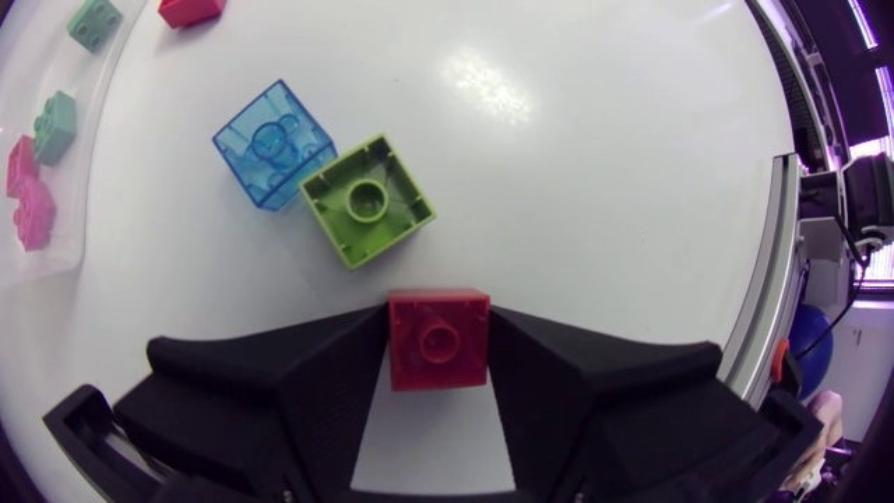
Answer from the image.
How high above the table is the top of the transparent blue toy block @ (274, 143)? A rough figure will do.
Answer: 1 inch.
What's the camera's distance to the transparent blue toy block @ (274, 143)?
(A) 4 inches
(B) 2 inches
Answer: A
